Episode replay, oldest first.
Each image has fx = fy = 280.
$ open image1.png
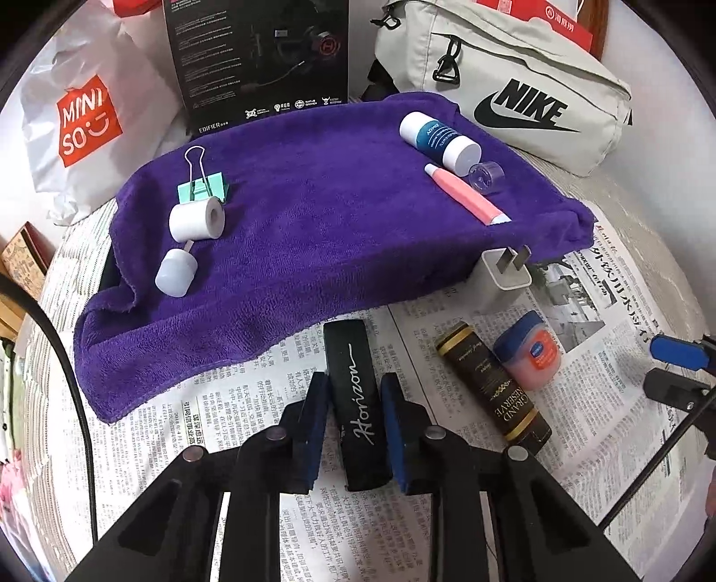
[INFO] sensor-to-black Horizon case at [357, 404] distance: 110mm
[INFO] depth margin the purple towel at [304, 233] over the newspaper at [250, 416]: 50mm
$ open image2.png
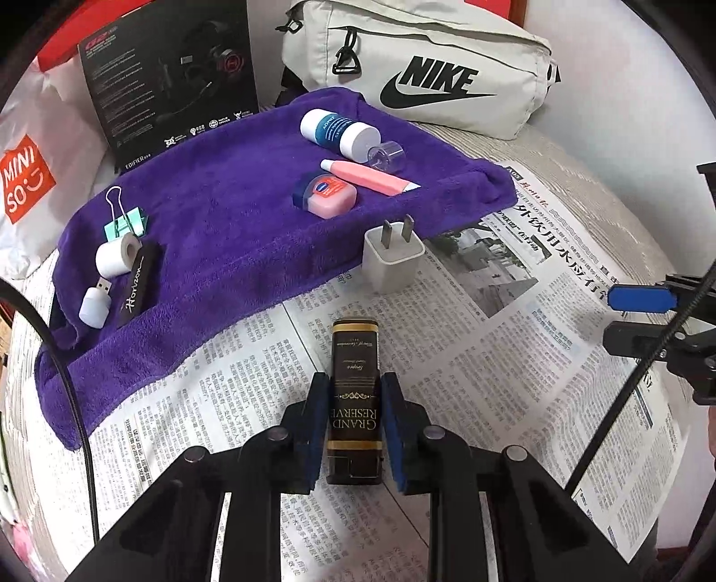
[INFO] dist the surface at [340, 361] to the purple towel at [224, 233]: 125mm
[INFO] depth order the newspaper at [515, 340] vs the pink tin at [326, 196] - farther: the pink tin
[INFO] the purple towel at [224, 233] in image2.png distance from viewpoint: 172mm
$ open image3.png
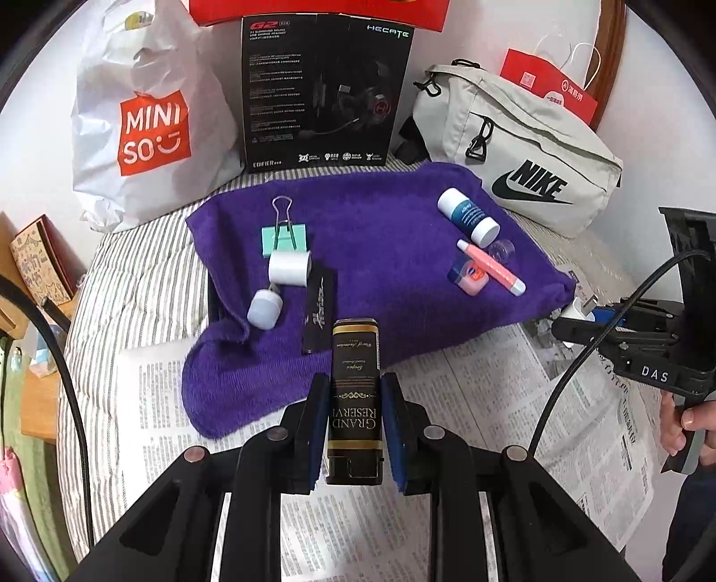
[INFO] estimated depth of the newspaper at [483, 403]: 191mm
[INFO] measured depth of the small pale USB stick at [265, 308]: 192mm
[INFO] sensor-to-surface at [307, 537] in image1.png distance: 89mm
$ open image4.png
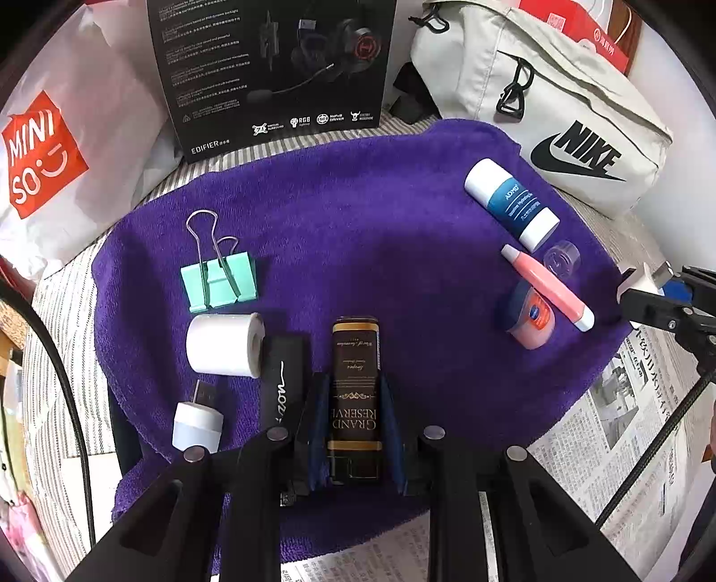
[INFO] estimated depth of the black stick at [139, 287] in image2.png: 137mm
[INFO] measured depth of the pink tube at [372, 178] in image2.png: 187mm
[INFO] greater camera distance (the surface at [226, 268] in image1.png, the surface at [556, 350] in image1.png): the surface at [226, 268] in image1.png
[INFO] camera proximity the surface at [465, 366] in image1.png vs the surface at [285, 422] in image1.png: the surface at [285, 422] in image1.png
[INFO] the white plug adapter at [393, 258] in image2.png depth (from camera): 133mm
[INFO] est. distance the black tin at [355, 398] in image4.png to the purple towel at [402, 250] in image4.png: 96mm
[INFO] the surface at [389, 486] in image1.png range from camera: 103mm
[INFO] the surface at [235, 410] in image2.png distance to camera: 120mm
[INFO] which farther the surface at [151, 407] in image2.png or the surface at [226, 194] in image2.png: the surface at [226, 194] in image2.png
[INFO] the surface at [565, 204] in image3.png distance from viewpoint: 311mm
